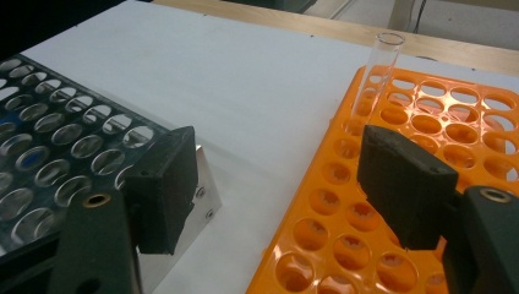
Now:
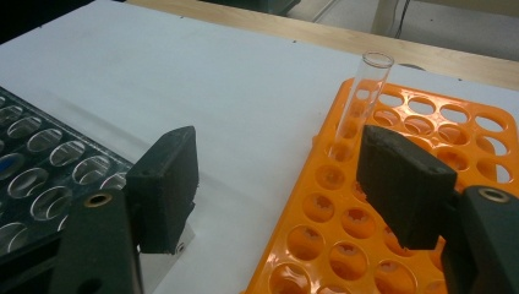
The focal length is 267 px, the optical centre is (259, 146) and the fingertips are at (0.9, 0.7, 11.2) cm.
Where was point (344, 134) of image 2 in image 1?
[358, 113]
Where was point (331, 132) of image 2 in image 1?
[346, 113]
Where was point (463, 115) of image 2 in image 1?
[473, 99]
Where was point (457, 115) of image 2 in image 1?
[467, 99]
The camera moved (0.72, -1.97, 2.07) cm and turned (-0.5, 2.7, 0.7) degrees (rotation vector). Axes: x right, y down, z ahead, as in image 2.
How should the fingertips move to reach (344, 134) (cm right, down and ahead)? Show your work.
Same point in image 1: (358, 113)
Lens distortion: small
Without the rotation = (358, 113) rotated by (0.5, -2.7, -0.7) degrees = (344, 110)
Shift in y = 110 − 134 = -24 px
Pixels from centre = 110 − 146 = -36 px
Depth = (focal length × move down − pixels from centre × move ahead) ÷ shift = (267 × (-1.97) − (-36) × 2.07) ÷ (-24) = (-525.99 − (-74.52)) ÷ (-24) = -451.47 ÷ (-24) = 18.8 cm
Right of the camera = (x − centre x) × depth ÷ focal length = (344 − 259) × 18.8 ÷ 267 = 6.0 cm
Down from the camera = (y − centre y) × depth ÷ focal length = (134 − 146) × 18.8 ÷ 267 = -0.8 cm
From the fingertips = (right, down, depth) − fingertips = (6.0, -0.8, 18.8) − (0.9, 0.7, 11.2) = (5.1, -1.5, 7.6) cm
Would closing now pinch that exact spot? no
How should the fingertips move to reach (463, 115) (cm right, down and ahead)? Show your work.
Same point in image 1: (473, 99)
Lens distortion: small
Without the rotation = (473, 99) rotated by (0.5, -2.7, -0.7) degrees = (453, 96)
Shift in y = 96 − 115 = -19 px
Pixels from centre = 96 − 146 = -50 px
Depth = (focal length × move down − pixels from centre × move ahead) ÷ shift = (267 × (-1.97) − (-50) × 2.07) ÷ (-19) = (-525.99 − (-103.5)) ÷ (-19) = -422.49 ÷ (-19) = 22.2 cm
Right of the camera ≈ 17.1 cm
Down from the camera ≈ -2.6 cm
From the fingertips = (right, down, depth) − fingertips = (17.1, -2.6, 22.2) − (0.9, 0.7, 11.2) = (16.2, -3.3, 11.0) cm
Would closing now pinch that exact spot? no
